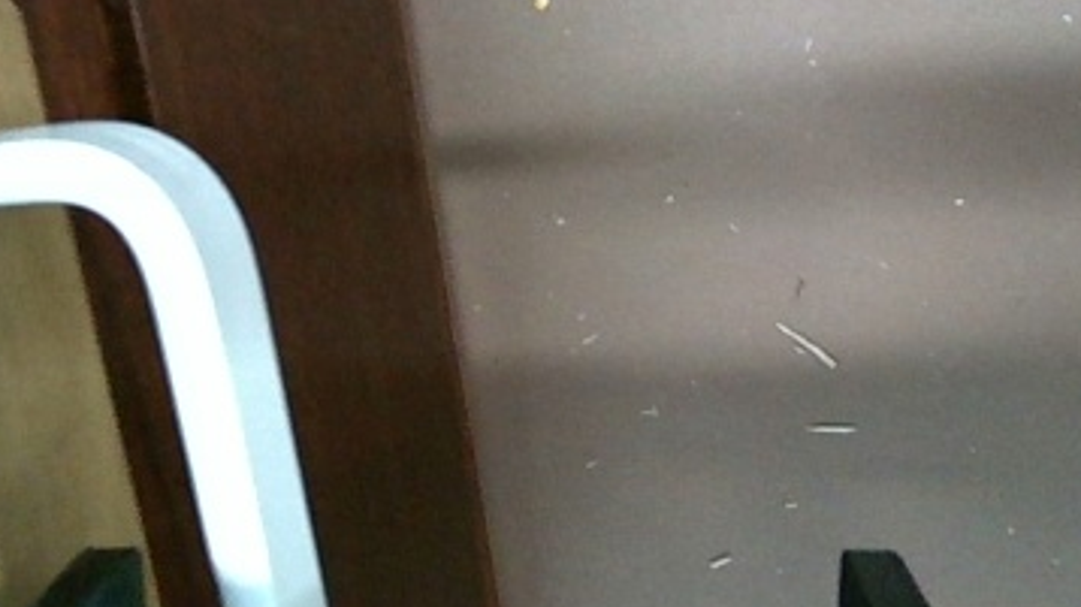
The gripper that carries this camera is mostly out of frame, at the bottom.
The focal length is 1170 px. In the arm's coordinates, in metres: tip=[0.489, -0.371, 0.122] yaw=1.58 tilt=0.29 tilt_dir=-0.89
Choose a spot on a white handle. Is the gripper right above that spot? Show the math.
White handle: pixel (131, 176)
Spot straight below the gripper: (647, 267)
Offset right in the picture ≈ -0.032 m
Offset up in the picture ≈ 0.067 m
Picture right, in the arm's axes = (cos(yaw), sin(yaw)) = (cos(1.58), sin(1.58)) = (-0.009, 1.000)
Picture up, in the arm's axes = (-sin(yaw), cos(yaw)) = (-1.000, -0.009)
Move = offset right × picture right + offset up × picture up = -0.032 × (-0.009, 1.000) + 0.067 × (-1.000, -0.009) = (-0.067, -0.033) m
Goal = tip + move = (0.489, -0.371) + (-0.067, -0.033) = (0.422, -0.404) m
Distance to move = √((-0.067)² + (-0.033)²) = 0.075 m
Lined up (within 0.02 m)? 0.075 ≥ 0.02, so no
